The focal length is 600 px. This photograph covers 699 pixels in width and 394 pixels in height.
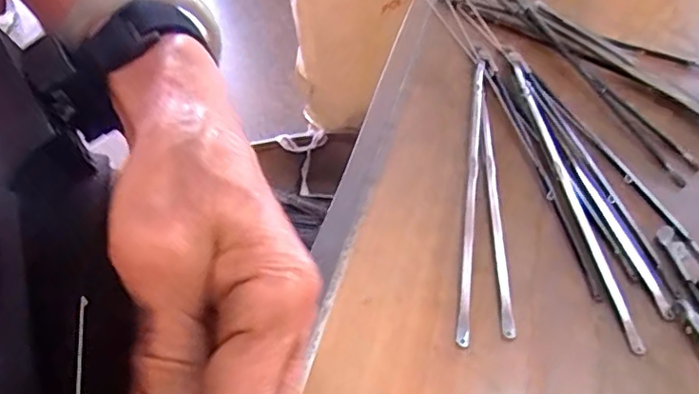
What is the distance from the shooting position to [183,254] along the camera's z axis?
175 mm

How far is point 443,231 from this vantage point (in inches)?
10.88

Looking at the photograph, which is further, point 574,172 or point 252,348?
point 574,172

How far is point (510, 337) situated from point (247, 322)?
0.116m

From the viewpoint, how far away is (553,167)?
0.296 meters

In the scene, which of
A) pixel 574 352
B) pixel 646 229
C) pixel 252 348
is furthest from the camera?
pixel 646 229

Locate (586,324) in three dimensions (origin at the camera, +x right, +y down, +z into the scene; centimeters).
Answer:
(9.7, 5.2, 24.4)

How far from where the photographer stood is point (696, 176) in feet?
0.967

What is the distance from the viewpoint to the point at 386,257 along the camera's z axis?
0.886ft

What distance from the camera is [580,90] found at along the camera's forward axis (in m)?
0.340

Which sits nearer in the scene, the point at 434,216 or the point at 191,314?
the point at 191,314

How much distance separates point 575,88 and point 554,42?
38 millimetres

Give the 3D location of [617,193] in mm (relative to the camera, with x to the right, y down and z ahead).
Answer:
(129, -2, 286)

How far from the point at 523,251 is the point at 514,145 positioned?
0.067 metres

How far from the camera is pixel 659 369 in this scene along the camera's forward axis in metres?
0.230

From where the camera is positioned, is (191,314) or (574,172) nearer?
(191,314)

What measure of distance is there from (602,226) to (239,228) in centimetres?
17.4

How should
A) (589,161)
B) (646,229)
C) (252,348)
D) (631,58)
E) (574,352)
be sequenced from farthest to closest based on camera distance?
(631,58)
(589,161)
(646,229)
(574,352)
(252,348)

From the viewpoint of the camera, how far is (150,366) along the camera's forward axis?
180mm

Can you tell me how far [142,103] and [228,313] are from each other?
0.090m

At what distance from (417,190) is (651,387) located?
5.12 inches

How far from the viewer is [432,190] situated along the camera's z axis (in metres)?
0.293

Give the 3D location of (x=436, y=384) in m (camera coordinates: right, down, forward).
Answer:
(0.034, 0.072, 0.230)
